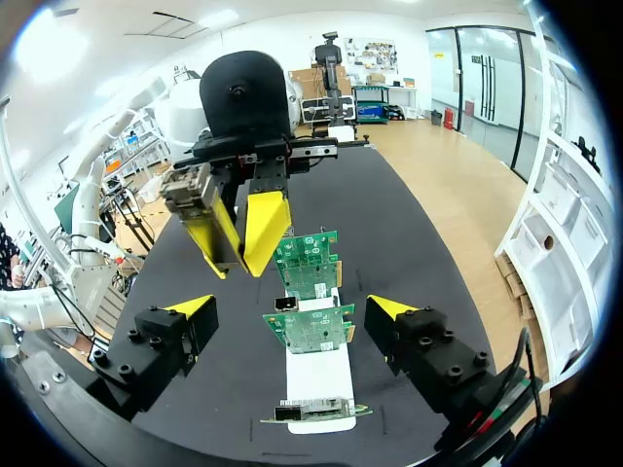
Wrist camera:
the spot at (232, 271) distance from viewpoint (centimeters) = 36
the module at pixel (190, 190) depth (centimeters) = 5
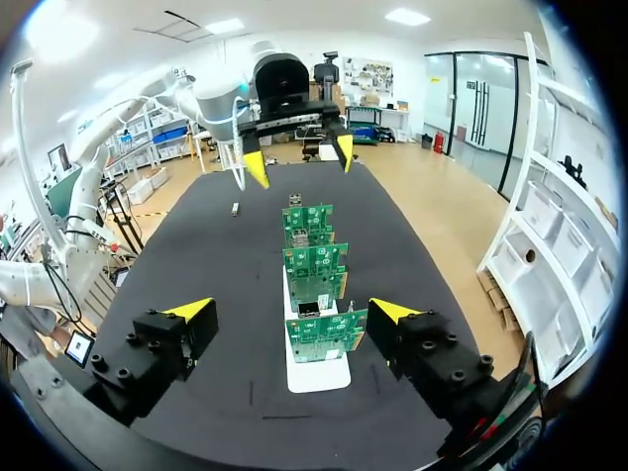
the module at pixel (234, 208) distance from viewpoint (centimeters) = 53
the spot at (160, 195) depth (centimeters) = 239
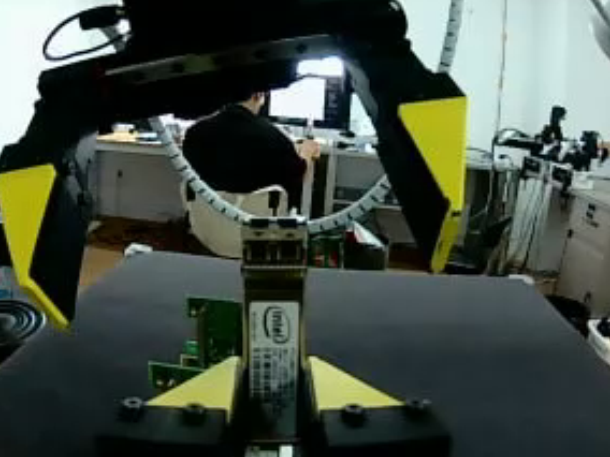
the spot at (125, 370) distance from viewpoint (centimeters) = 42
the spot at (1, 116) depth (centimeters) = 212
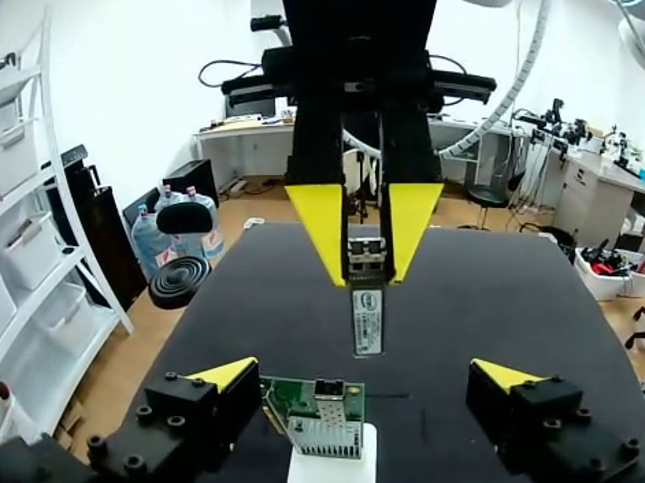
the optical module at pixel (369, 300) distance from viewpoint (centimeters) = 11
the spot at (321, 196) depth (centimeters) = 10
